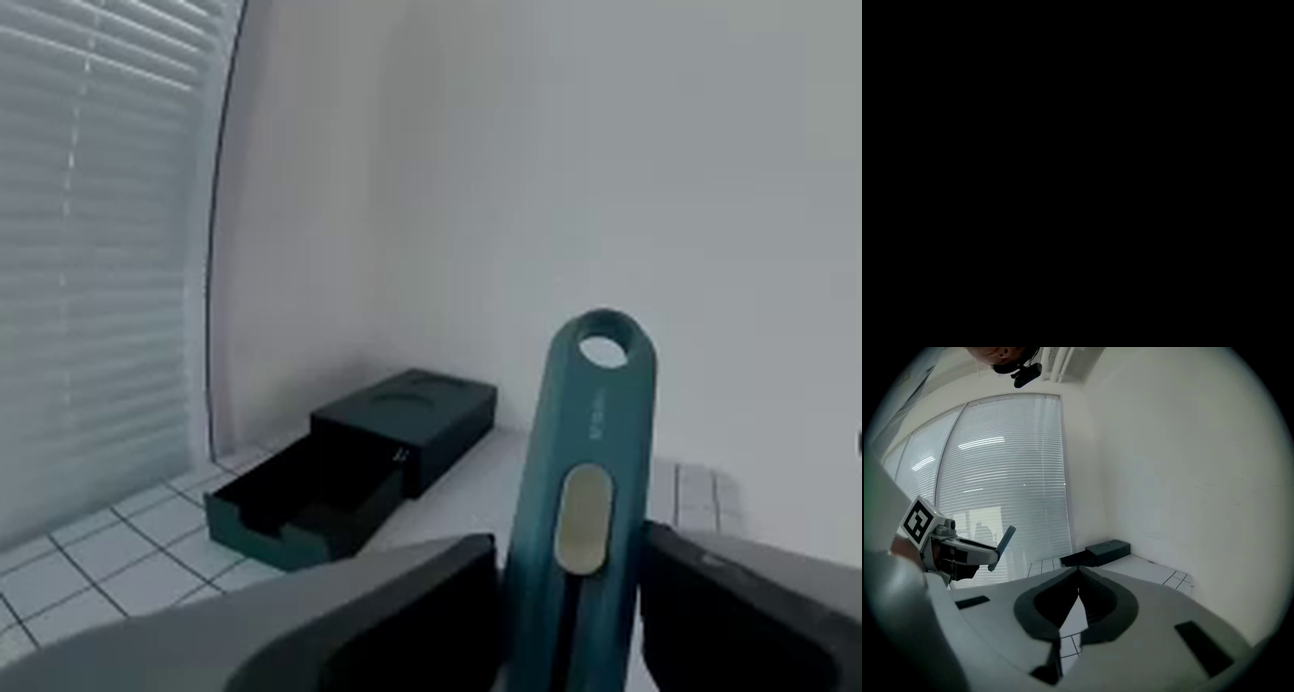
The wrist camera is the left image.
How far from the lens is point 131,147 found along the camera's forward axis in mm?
431

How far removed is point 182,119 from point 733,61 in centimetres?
67.5

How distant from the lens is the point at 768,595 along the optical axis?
0.183ft

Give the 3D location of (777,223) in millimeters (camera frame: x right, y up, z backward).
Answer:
(440, 156, -495)

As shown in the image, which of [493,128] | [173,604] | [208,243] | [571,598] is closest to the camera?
[571,598]

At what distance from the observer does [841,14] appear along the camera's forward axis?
0.40m

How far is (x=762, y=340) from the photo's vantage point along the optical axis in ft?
1.72

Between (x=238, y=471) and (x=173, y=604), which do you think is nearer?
(x=173, y=604)

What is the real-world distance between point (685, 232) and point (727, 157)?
0.12 m

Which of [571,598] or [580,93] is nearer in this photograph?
[571,598]

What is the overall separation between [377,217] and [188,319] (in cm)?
33.3

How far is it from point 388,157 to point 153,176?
365mm

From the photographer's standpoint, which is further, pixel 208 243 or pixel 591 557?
pixel 208 243

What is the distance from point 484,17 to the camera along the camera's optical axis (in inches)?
24.79

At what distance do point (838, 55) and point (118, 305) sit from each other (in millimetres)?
906

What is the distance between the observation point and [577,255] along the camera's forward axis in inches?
24.52

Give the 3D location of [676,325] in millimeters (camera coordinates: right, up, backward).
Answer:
(323, 25, -575)

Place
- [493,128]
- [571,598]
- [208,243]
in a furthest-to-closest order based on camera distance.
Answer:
[493,128], [208,243], [571,598]

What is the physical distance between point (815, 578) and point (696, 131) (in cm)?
63.6

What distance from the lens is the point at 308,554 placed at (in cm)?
37.6

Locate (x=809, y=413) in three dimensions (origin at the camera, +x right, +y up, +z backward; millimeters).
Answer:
(495, -102, -507)

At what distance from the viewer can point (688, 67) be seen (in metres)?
0.51

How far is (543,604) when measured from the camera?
0.09 meters
